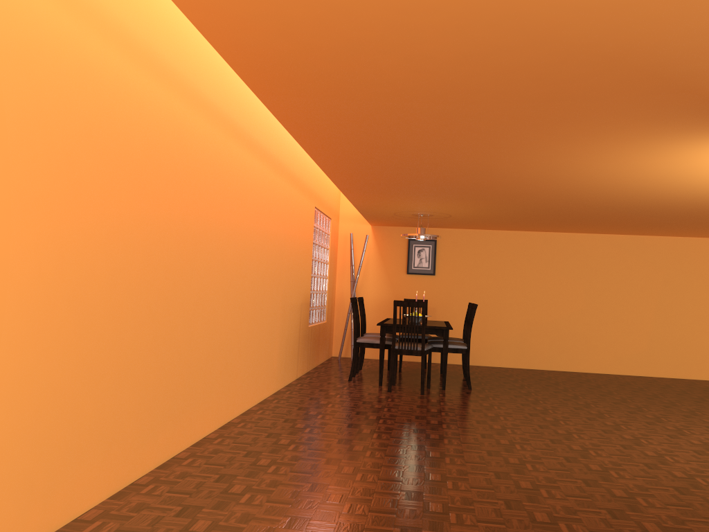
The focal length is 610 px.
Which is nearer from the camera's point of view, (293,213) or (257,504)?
(257,504)

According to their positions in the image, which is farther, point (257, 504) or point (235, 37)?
point (257, 504)

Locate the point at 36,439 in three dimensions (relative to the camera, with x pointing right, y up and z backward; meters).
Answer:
(-1.02, -0.56, -1.97)

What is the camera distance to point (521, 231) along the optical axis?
7.72 meters

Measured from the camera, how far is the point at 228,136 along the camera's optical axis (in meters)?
3.65

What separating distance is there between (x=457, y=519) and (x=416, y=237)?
4.39 metres

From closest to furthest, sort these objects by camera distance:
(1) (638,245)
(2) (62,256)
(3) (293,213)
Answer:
(2) (62,256) < (3) (293,213) < (1) (638,245)

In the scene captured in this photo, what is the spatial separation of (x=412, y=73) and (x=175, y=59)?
120 centimetres

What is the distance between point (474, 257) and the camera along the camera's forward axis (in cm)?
777

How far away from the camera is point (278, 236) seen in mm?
4926

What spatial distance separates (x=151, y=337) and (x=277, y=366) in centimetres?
238

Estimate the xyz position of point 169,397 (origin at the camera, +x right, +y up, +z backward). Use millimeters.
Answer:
(-896, -638, -2971)

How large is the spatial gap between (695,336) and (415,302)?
4.20 metres

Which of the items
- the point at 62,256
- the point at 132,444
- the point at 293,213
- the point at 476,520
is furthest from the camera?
the point at 293,213

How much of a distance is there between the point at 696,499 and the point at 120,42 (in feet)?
10.3

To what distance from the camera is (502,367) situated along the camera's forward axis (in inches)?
301

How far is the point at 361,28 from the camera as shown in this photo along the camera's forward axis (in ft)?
6.50

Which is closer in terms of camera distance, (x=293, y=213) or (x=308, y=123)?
(x=308, y=123)

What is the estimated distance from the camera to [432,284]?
7825 millimetres

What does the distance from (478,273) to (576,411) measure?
3.08 m

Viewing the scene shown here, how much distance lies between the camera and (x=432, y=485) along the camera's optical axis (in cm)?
279

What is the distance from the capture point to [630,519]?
8.17 feet

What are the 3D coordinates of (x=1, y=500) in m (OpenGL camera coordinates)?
(-1.05, -0.69, -1.82)
